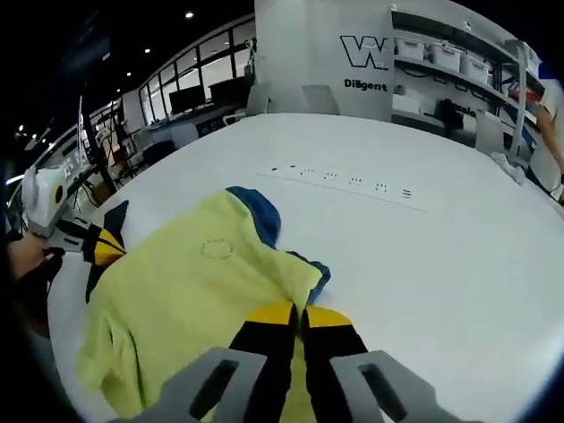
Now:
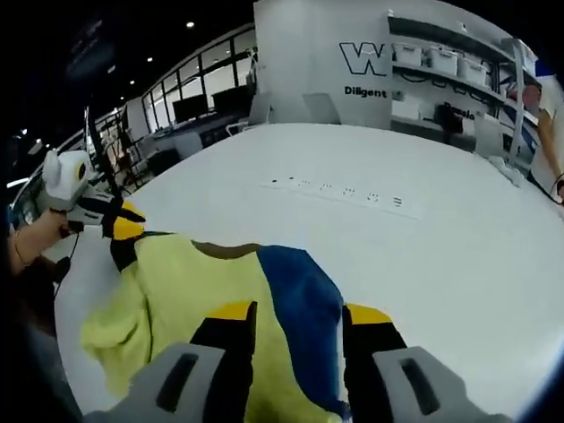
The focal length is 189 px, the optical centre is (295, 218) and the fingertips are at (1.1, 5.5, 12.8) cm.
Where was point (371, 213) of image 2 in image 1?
[377, 204]
